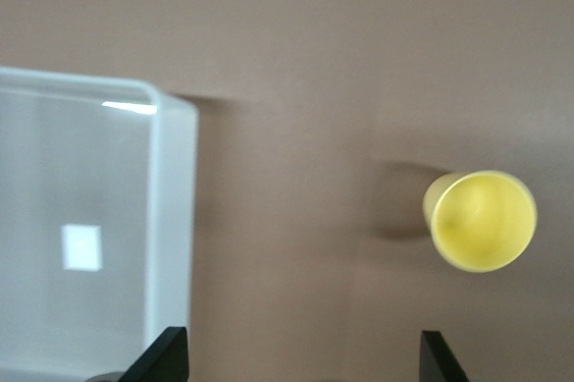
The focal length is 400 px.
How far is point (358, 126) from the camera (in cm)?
36.4
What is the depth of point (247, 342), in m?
0.408
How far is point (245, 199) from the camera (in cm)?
38.0
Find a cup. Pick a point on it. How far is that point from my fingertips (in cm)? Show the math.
Where the fingertips would meet: at (304, 352), depth ≈ 16.4 cm
Cup: at (479, 213), depth ≈ 37.0 cm
Ahead = object depth - fingertip depth = 37.0 - 16.4 = 20.6 cm
Right of the fingertips ≈ 15.1 cm
Down from the fingertips ≈ -5.2 cm
Total distance = sqrt(ahead^2 + right^2 + down^2) = sqrt(20.6^2 + 15.1^2 + (-5.2)^2) = 26.1 cm
